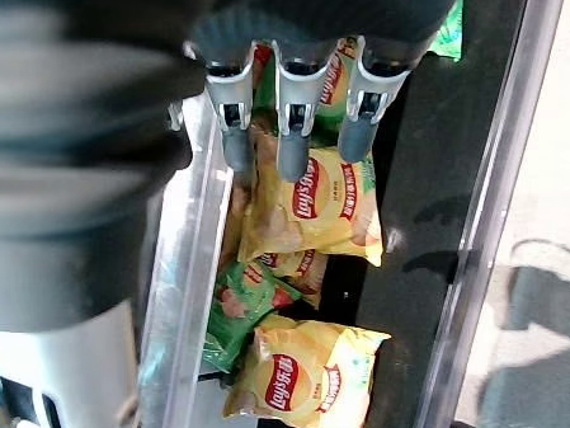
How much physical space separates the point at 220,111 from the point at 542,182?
0.704 meters

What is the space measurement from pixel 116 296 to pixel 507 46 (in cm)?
61.7

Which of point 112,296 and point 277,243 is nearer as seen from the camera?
point 112,296

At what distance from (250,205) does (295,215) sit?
5.8 centimetres

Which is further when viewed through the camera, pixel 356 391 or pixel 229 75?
pixel 356 391

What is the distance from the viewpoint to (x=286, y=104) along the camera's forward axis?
171 mm

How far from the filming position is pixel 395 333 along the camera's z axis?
0.570 m

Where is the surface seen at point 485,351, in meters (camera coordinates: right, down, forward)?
(0.340, 0.236, 0.713)

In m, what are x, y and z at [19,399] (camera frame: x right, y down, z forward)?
(-0.043, 0.030, 0.058)

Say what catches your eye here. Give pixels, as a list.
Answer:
- yellow bag [310, 205]

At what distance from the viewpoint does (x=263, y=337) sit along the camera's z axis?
530 mm

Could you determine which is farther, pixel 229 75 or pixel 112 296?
pixel 229 75

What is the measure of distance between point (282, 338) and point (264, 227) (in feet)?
0.514

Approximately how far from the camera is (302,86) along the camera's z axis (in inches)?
6.23

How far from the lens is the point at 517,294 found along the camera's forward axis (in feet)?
2.315

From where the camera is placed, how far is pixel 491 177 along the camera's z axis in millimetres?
553

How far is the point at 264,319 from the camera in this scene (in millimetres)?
545

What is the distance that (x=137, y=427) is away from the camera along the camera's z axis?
7.2 centimetres
